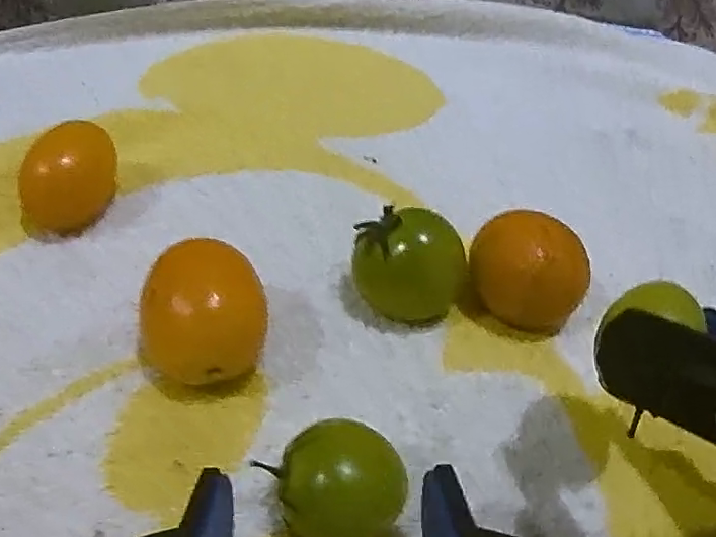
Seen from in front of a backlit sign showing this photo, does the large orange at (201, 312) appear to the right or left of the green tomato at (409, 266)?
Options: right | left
left
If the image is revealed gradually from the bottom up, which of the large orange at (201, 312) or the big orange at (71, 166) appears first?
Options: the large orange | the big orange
the large orange
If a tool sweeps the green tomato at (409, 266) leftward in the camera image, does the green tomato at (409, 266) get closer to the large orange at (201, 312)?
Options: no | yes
yes
